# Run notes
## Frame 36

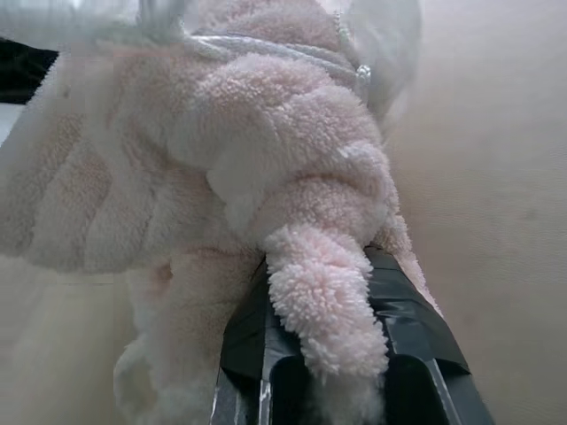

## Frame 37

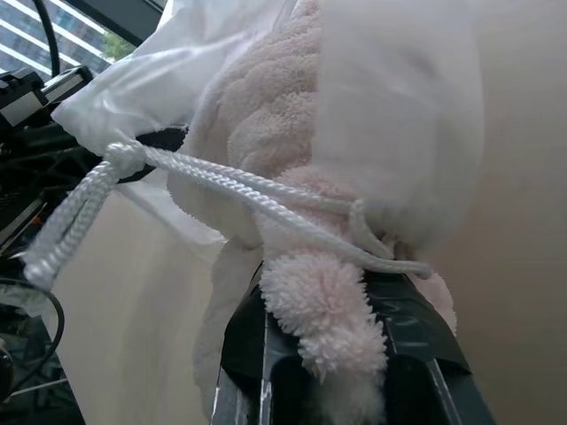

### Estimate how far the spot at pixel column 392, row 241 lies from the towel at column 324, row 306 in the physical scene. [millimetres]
24 millimetres

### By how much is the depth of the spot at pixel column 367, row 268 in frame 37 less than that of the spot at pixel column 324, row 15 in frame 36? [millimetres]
31 millimetres

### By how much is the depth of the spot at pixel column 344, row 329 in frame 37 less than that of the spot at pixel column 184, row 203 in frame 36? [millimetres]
28 millimetres

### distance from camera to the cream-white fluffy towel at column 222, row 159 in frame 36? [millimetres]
76 millimetres

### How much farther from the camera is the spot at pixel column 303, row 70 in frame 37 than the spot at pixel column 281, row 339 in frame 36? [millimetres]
25 millimetres

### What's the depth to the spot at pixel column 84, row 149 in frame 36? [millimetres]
89 millimetres

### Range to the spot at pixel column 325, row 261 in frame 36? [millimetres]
61 millimetres

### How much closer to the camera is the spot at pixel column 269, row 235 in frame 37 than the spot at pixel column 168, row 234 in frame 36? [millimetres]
21 millimetres

